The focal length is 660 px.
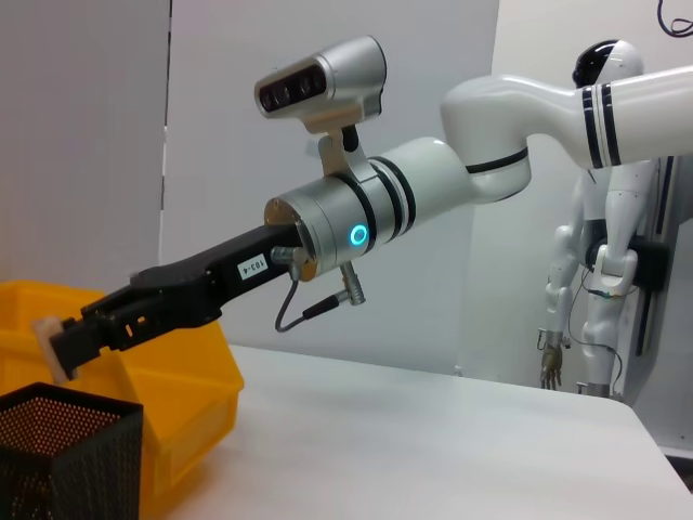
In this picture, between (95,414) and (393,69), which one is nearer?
(95,414)

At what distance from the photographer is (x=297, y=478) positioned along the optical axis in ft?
1.704

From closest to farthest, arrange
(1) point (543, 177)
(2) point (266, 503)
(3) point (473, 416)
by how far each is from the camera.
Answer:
(2) point (266, 503) < (3) point (473, 416) < (1) point (543, 177)

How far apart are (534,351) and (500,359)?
0.394 ft

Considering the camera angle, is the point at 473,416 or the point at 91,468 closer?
the point at 91,468

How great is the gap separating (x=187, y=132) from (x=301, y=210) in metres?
0.438

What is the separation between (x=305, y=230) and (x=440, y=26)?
450 mm

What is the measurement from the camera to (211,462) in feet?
1.752

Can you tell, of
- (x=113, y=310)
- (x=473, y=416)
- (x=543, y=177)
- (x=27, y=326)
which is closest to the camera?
(x=113, y=310)

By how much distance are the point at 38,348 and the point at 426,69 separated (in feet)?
1.812

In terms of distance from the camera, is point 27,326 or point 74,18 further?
point 74,18

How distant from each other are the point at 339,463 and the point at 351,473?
2.1cm

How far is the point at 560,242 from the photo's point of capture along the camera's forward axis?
2183 mm

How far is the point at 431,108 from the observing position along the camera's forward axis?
800 millimetres

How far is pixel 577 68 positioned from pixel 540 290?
0.757 metres

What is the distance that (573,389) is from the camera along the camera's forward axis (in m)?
2.323

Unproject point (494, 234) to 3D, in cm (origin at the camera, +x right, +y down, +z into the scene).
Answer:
(55.0, -9.8, 234.0)

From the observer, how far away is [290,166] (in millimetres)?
827

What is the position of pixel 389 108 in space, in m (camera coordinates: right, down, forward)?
(0.061, -0.187, 0.805)

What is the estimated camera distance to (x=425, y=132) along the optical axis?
804mm

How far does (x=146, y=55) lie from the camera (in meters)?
0.787

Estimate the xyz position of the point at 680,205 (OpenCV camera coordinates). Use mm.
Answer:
(949, -158, 1853)

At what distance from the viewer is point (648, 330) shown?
6.227ft
